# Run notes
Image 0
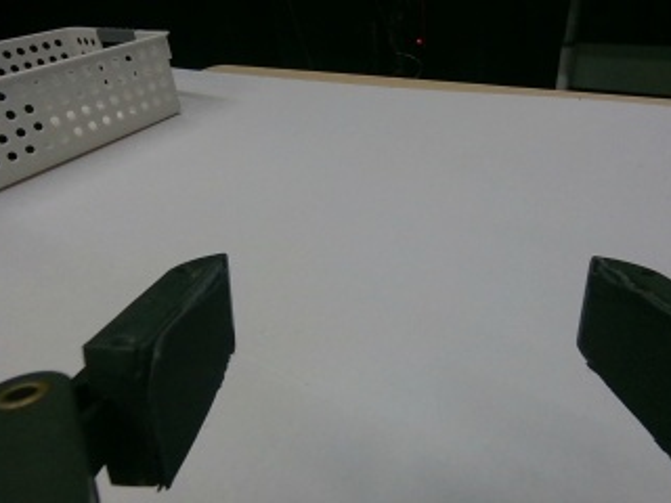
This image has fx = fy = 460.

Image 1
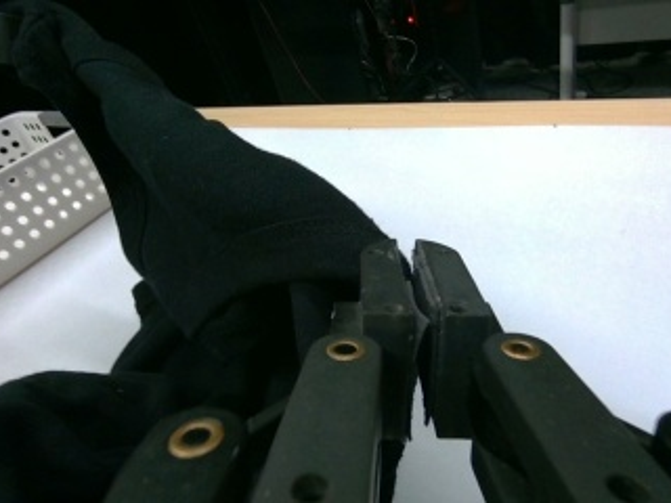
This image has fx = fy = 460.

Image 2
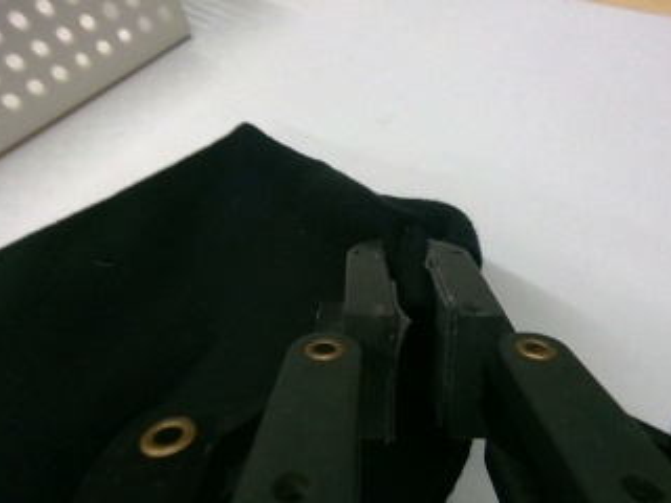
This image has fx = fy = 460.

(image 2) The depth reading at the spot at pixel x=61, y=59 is 26.8 centimeters.
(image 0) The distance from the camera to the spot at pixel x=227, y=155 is 41.2 centimeters.
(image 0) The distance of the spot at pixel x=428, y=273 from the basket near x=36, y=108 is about 37.6 centimeters.
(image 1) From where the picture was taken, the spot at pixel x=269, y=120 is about 60.6 centimeters away.
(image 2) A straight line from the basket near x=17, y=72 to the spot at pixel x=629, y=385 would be 32.1 centimeters long.
